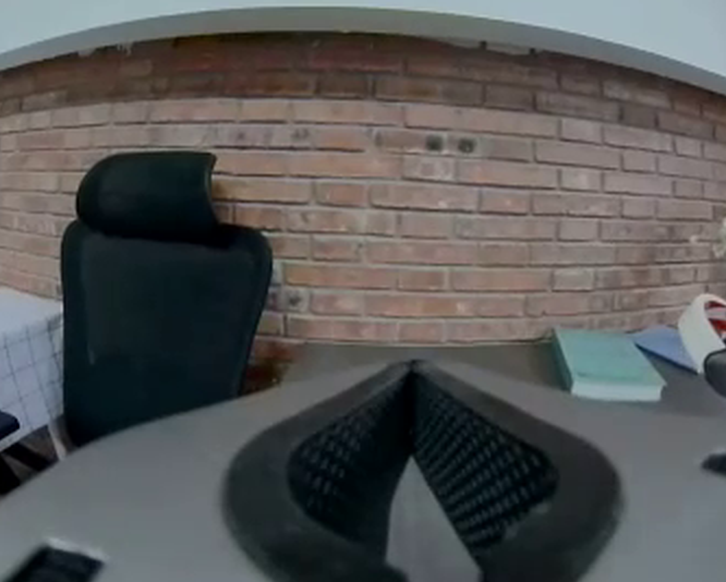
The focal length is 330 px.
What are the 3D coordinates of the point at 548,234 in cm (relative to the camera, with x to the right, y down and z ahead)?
(41.1, -11.2, 65.5)

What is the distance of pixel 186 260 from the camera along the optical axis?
0.607 metres

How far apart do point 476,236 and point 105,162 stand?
801mm

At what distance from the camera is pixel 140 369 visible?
2.025ft

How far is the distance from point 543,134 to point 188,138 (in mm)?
801

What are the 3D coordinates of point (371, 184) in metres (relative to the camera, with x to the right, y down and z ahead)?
(0.015, -0.218, 0.651)

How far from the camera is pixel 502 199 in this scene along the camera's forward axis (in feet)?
2.104

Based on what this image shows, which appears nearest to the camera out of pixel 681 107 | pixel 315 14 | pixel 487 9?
pixel 487 9

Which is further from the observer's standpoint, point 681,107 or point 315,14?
point 681,107

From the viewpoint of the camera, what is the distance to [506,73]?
562 millimetres

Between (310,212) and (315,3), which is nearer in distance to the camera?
(315,3)

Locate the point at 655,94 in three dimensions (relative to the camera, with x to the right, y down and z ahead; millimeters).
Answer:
(740, -456, 535)

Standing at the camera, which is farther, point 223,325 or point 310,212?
point 310,212

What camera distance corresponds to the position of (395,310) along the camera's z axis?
718mm

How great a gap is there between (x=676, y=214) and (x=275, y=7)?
105.8 cm

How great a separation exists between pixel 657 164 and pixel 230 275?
101.2cm

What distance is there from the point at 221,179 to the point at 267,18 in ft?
1.148

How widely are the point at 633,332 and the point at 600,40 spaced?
2.338 ft

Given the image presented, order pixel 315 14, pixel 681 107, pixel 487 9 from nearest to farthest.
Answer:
pixel 487 9 < pixel 315 14 < pixel 681 107

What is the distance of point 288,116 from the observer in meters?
0.622

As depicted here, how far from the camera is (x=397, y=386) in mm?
109

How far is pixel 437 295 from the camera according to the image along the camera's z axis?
705mm

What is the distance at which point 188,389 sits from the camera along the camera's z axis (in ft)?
2.006
